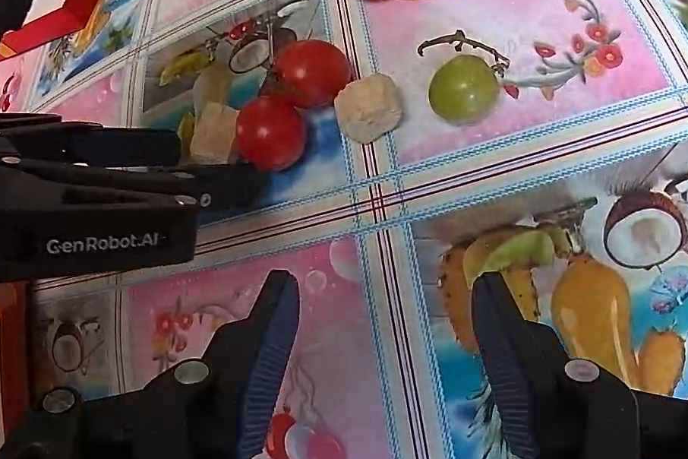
1. Told to pick the object farther right in the photo, which should the robot choose: the red tomato at [270, 131] or the green grape at [465, 90]?
the green grape
2. Filling the blank in 'the red tomato at [270, 131] is to the ___ of the green grape at [465, 90]', which word makes it true, left or right?
left
